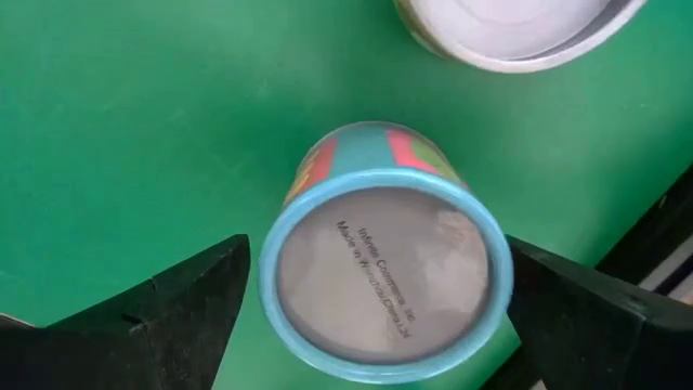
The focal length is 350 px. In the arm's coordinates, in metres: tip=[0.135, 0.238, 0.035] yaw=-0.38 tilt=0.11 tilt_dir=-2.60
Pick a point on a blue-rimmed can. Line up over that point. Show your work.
Blue-rimmed can: at (387, 270)
Where the gripper would land: (378, 252)
Gap right in the image ≈ 0.001 m
Gap up in the image ≈ 0.005 m (as if seen from straight overhead; perspective puts the point's pixel below the landing spot)
Image right, in the arm's axes = (cos(yaw), sin(yaw)) = (cos(-0.38), sin(-0.38)) = (0.929, -0.371)
Image up, in the arm's axes = (-sin(yaw), cos(yaw)) = (0.371, 0.929)
Move = gap right * image right + gap up * image up = 0.001 * (0.929, -0.371) + 0.005 * (0.371, 0.929) = (0.003, 0.004) m
Goal = tip + move = (0.135, 0.238) + (0.003, 0.004) = (0.138, 0.242) m
Length of the move = sqrt(0.003^2 + 0.004^2) = 0.005 m
Lined up already (within 0.02 m)? 0.005 < 0.02, so yes
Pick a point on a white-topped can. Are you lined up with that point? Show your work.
White-topped can: at (520, 26)
Where the gripper would land: (378, 252)
Gap right in the image ≈ 0.036 m
Gap up in the image ≈ 0.063 m
Image right, in the arm's axes = (cos(yaw), sin(yaw)) = (cos(-0.38), sin(-0.38)) = (0.929, -0.371)
Image up, in the arm's axes = (-sin(yaw), cos(yaw)) = (0.371, 0.929)
Move = gap right * image right + gap up * image up = 0.036 * (0.929, -0.371) + 0.063 * (0.371, 0.929) = (0.057, 0.045) m
Goal = tip + move = (0.135, 0.238) + (0.057, 0.045) = (0.192, 0.283) m
Length of the move = sqrt(0.057^2 + 0.045^2) = 0.073 m
Lined up (within 0.02 m)? 0.073 >= 0.02, so no
